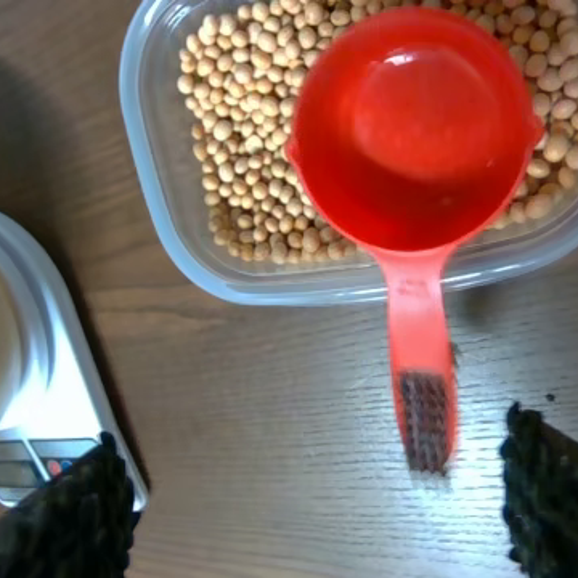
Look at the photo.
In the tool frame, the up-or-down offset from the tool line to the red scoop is 3.4 centimeters up.
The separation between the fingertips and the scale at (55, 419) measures 29.1 centimeters.
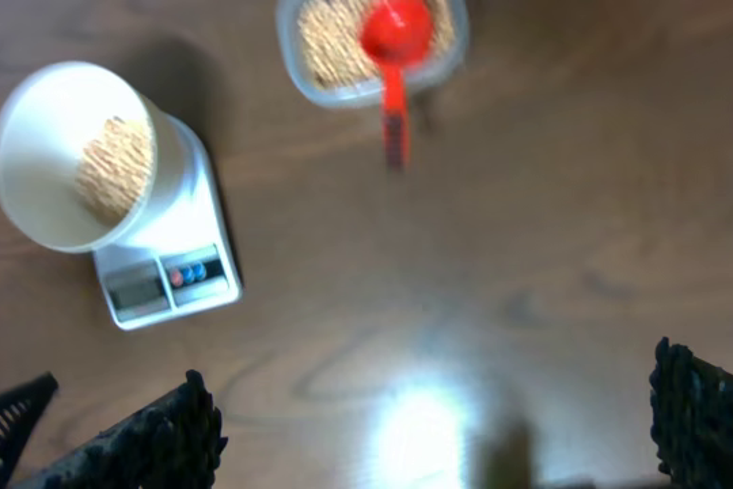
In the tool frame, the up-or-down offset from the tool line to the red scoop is 8.4 centimeters up.
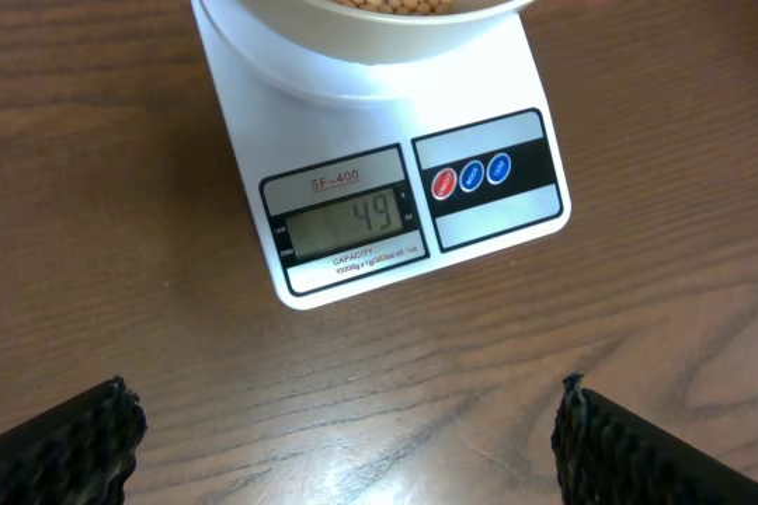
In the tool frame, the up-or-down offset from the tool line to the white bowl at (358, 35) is 7.1 centimeters up.
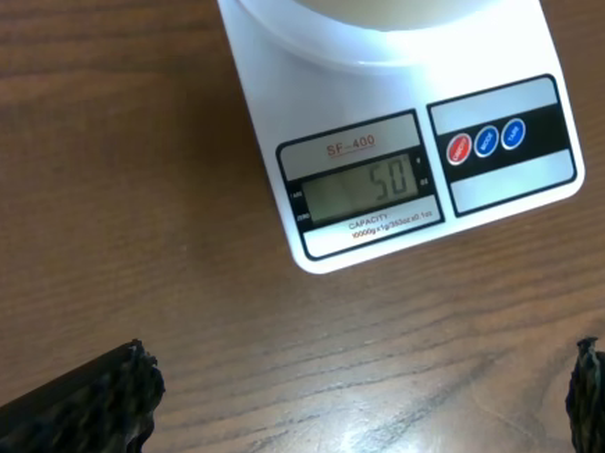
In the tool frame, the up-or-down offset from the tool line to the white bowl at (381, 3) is 7.0 centimeters up.
